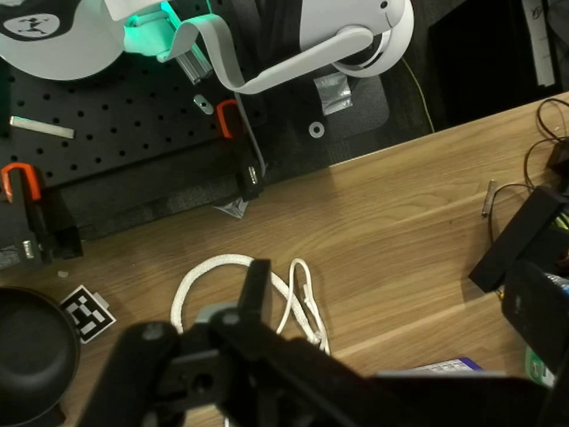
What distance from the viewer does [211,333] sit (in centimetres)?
11.3

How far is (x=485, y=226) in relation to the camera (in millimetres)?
722

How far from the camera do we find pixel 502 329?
2.418 feet

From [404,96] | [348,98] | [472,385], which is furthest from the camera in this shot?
[404,96]

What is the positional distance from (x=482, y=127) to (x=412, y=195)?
0.549 ft

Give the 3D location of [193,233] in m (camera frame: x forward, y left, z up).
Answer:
(0.642, 0.132, -0.029)

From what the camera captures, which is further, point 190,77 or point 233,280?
point 233,280

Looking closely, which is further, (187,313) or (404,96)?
(404,96)

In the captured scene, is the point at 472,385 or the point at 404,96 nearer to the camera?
the point at 472,385

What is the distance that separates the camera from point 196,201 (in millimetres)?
553

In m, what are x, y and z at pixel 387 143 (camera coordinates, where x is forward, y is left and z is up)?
(1.478, -0.353, 0.239)

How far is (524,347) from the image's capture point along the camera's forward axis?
0.748 meters

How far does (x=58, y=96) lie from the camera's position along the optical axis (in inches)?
18.36

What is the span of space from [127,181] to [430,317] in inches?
20.21

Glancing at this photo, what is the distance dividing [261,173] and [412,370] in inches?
17.26

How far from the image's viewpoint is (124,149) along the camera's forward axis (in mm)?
481

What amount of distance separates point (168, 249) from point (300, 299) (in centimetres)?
21.2

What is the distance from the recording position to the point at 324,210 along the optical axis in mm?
672

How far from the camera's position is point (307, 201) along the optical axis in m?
0.667

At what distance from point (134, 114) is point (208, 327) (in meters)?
0.415

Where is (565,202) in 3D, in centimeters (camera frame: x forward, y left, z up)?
(60.4, -40.3, 1.6)

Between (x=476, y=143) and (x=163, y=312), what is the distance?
22.27 inches

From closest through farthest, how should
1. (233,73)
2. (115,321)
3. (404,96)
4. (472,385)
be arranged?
(472,385) < (233,73) < (115,321) < (404,96)
